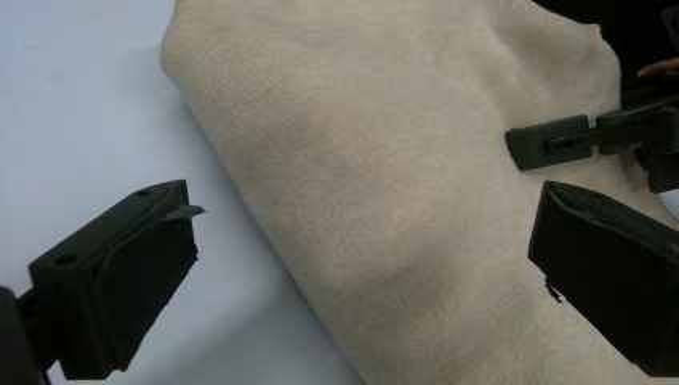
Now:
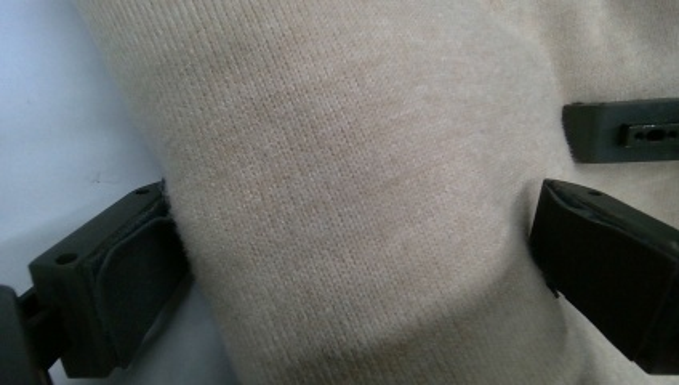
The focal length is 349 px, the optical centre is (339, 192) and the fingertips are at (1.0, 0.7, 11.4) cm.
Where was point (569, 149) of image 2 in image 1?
[514, 162]
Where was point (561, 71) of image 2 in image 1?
[498, 107]
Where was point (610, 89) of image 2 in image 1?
[532, 114]
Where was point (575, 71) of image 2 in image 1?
[507, 106]
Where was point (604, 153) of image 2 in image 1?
[538, 160]
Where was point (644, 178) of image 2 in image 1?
[575, 171]
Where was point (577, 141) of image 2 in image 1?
[518, 155]
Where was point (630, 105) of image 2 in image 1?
[546, 125]
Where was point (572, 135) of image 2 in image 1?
[514, 152]
